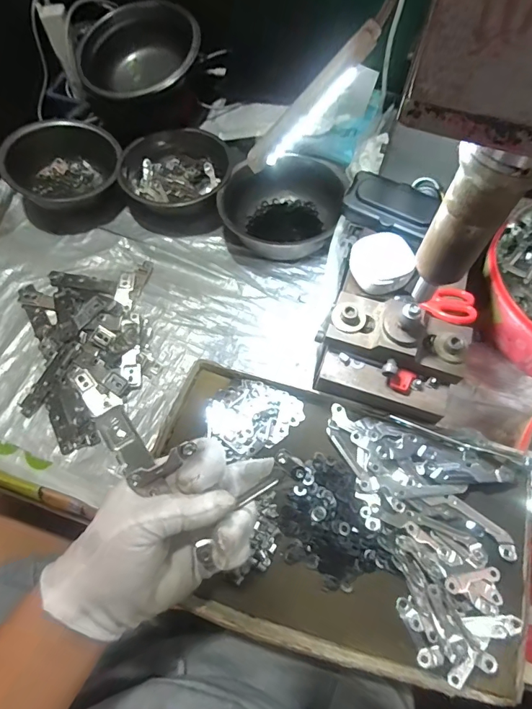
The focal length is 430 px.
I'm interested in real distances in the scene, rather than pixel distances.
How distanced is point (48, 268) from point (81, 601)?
426mm

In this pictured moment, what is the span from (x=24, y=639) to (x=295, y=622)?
18.5 cm

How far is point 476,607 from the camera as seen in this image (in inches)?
12.67

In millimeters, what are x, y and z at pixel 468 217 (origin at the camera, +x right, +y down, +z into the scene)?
(109, -74, 233)

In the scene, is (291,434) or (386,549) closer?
(386,549)

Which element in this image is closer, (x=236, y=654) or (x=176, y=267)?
(x=236, y=654)

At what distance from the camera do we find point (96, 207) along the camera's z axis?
570 mm

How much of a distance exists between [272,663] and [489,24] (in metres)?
0.514

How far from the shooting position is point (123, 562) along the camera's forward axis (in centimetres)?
24.5

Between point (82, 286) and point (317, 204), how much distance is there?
1.092ft

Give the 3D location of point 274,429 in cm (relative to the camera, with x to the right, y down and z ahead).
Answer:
(0.7, 6.8, 39.0)

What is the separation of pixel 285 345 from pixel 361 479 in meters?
0.196

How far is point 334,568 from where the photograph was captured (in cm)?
33.9

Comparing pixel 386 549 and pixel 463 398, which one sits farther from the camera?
pixel 463 398

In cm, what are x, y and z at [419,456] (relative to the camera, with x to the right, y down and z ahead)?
(13.3, 8.8, 37.3)

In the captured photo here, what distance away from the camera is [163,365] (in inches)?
19.46

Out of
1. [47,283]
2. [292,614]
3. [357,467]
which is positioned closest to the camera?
[292,614]

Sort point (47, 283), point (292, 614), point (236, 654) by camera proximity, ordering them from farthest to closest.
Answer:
point (47, 283) > point (236, 654) > point (292, 614)

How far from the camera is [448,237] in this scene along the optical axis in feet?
0.826

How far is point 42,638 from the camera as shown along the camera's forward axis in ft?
0.842

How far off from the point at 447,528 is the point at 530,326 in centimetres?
24.4

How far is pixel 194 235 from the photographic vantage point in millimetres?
581

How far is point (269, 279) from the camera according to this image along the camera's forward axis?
0.549m
